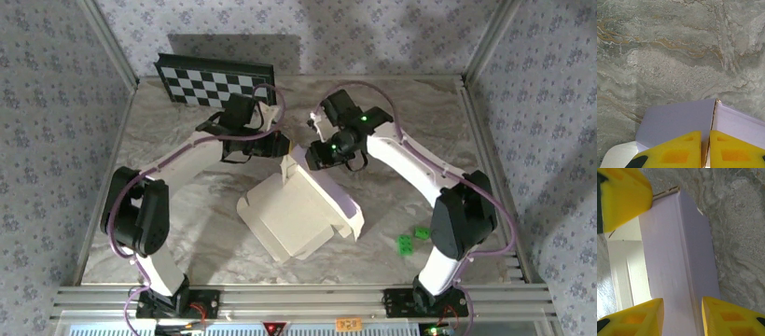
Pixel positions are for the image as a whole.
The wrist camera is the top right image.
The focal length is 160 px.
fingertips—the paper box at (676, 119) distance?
44 mm in a straight line.
